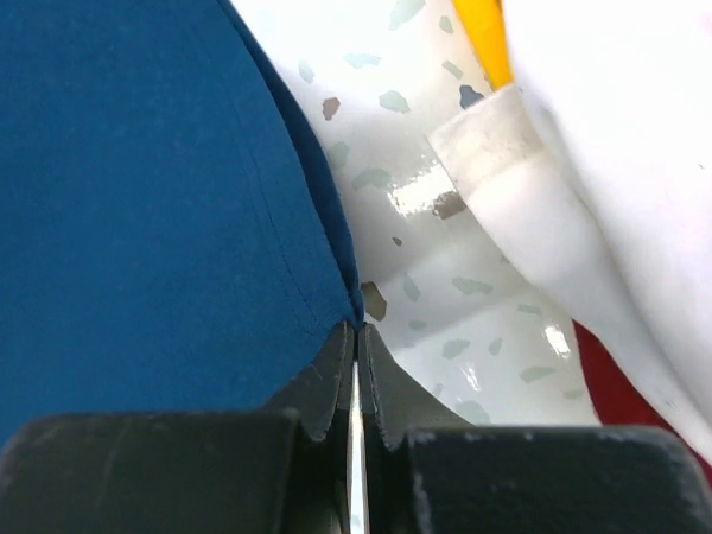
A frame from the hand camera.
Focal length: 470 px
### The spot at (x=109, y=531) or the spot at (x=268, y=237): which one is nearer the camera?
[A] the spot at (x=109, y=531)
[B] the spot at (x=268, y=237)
A

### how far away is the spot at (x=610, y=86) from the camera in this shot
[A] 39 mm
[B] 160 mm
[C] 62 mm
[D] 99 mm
D

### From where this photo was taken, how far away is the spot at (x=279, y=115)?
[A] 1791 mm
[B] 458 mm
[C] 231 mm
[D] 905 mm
C

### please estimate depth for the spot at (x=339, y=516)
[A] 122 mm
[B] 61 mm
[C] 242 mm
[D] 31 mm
B

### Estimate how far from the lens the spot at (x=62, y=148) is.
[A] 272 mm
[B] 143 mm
A

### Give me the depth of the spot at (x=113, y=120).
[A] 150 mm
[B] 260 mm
B

